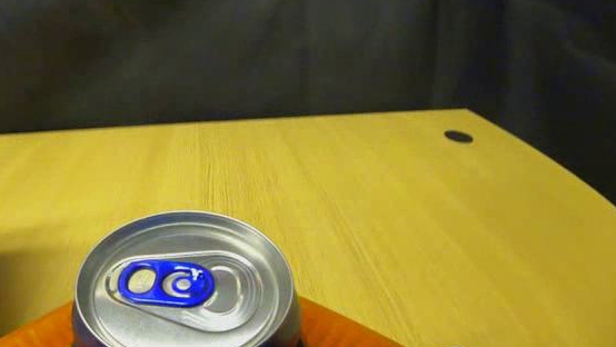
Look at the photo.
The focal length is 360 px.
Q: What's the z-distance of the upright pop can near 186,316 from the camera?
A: around 3.2 inches
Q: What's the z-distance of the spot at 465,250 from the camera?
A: around 13.9 inches
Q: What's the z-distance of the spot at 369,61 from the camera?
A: around 26.8 inches
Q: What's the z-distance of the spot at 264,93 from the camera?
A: around 25.8 inches
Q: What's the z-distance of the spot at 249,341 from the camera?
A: around 3.2 inches
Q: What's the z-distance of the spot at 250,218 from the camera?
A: around 14.9 inches
